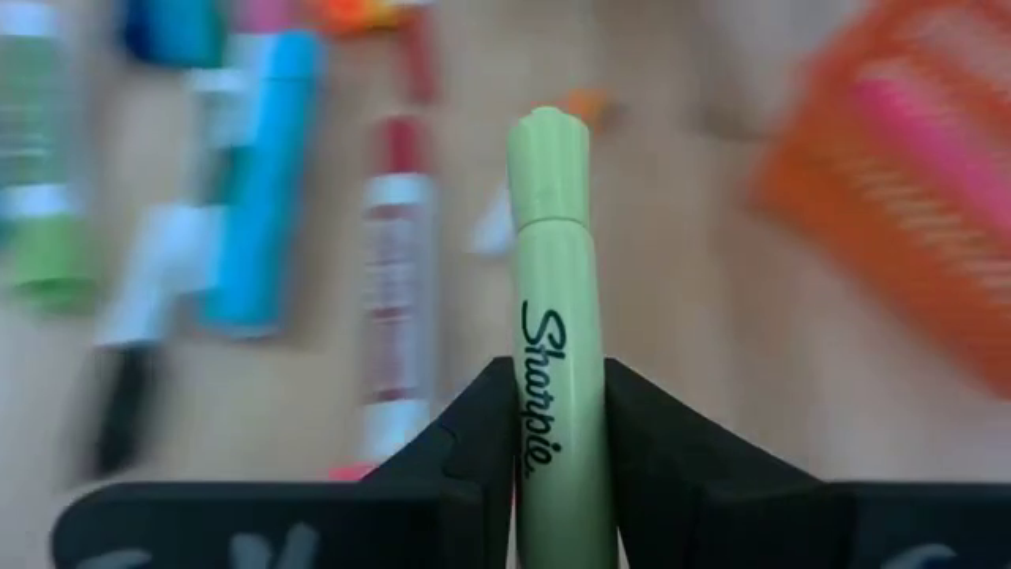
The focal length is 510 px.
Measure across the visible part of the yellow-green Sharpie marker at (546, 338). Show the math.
Physical size ≈ 1.5 cm
Opposite edges: (515, 339), (598, 337)
Size in the image = √((598 - 515)² + (339 - 337)²) = 83 px
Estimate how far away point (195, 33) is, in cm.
19.4
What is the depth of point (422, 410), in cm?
15.5
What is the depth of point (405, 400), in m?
0.16
